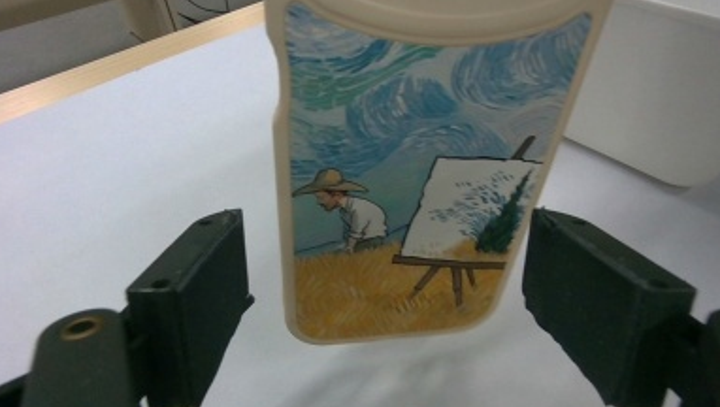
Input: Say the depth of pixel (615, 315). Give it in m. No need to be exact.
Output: I'd estimate 0.07 metres.
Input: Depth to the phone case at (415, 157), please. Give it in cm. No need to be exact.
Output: 11 centimetres, roughly.
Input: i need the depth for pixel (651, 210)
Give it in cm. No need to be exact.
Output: The depth is 24 centimetres.
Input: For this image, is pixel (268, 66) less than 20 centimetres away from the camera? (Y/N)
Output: N
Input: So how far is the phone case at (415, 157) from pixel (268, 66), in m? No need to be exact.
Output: I'd say 0.28 metres.
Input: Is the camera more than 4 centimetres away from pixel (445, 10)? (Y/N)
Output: Y
